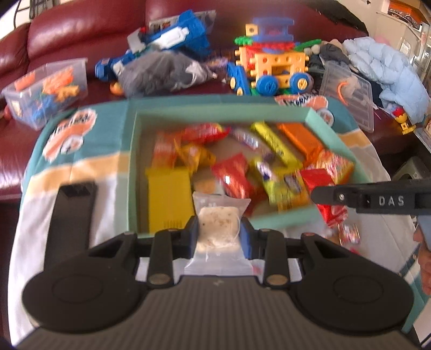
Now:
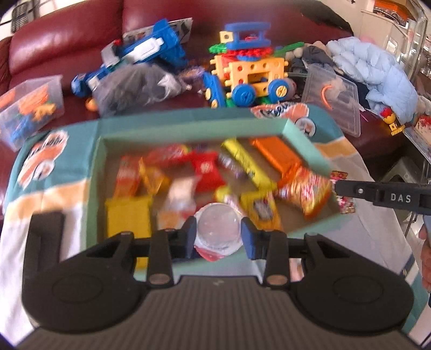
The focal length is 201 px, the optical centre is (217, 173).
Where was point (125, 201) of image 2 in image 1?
[164, 172]
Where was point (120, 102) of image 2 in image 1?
[148, 85]
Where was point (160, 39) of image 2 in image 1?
[186, 29]
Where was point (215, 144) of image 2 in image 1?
[245, 126]
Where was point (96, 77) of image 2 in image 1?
[120, 62]
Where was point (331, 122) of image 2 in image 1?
[348, 115]
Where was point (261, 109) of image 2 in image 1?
[284, 99]
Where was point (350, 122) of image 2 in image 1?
[364, 118]
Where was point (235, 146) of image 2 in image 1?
[264, 129]
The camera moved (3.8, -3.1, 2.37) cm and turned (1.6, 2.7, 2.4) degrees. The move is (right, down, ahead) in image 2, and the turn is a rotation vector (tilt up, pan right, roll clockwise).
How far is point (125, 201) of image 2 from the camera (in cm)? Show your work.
Match in image 1: (164, 172)
Lens distortion: too large to triangulate
Depth ≈ 25.3 cm
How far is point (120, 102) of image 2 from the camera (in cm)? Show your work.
Match in image 1: (148, 85)
Lens distortion: too large to triangulate
Depth ≈ 49.4 cm
